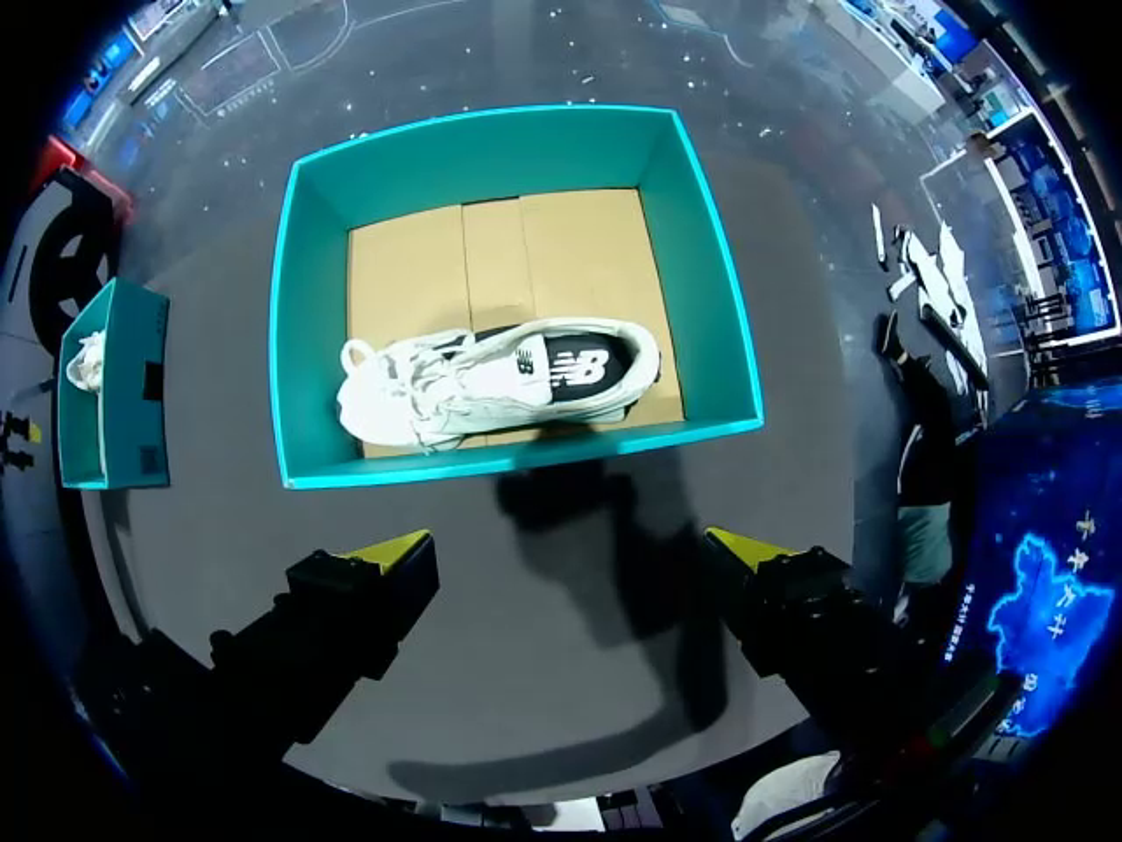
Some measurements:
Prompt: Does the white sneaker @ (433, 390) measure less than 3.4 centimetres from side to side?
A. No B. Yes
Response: A

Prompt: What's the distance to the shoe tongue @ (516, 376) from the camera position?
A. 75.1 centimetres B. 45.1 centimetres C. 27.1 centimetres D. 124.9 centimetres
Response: C

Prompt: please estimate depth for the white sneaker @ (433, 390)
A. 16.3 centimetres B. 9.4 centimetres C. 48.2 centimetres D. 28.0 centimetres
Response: D

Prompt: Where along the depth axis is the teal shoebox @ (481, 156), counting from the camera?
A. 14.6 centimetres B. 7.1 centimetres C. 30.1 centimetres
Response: C

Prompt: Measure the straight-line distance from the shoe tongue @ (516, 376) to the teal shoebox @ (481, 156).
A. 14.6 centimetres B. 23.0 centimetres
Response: B

